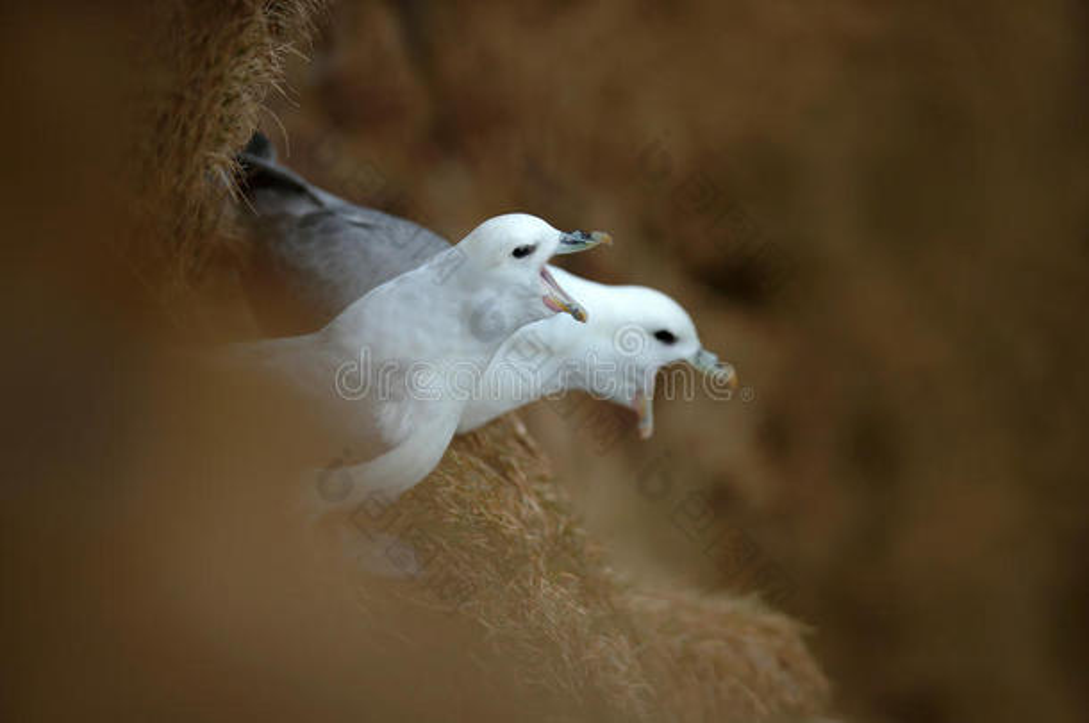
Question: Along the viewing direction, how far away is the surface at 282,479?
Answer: Roughly 81.1 centimetres from the viewpoint.

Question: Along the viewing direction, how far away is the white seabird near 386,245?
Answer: Roughly 95.1 centimetres from the viewpoint.

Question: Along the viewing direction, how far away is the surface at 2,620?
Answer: Roughly 67.2 centimetres from the viewpoint.

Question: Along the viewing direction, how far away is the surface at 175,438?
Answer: Roughly 73.8 centimetres from the viewpoint.

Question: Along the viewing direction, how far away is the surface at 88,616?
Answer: Roughly 69.2 centimetres from the viewpoint.

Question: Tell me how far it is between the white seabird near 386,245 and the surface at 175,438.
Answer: 25.6 centimetres

